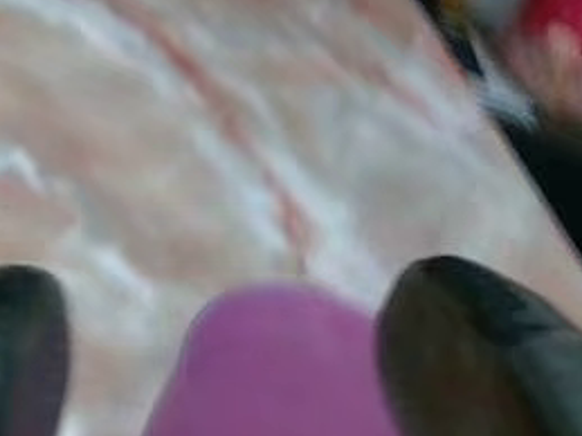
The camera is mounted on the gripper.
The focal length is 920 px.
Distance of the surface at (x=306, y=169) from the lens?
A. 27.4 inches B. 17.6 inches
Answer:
B. 17.6 inches
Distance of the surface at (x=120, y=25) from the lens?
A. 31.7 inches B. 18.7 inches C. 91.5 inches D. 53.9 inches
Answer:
B. 18.7 inches
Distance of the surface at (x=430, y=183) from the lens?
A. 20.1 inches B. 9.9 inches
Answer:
A. 20.1 inches
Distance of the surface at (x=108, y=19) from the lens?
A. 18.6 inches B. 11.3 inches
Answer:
A. 18.6 inches
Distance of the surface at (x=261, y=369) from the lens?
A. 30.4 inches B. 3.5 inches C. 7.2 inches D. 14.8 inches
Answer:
C. 7.2 inches
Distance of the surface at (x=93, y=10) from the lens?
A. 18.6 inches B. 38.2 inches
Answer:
A. 18.6 inches
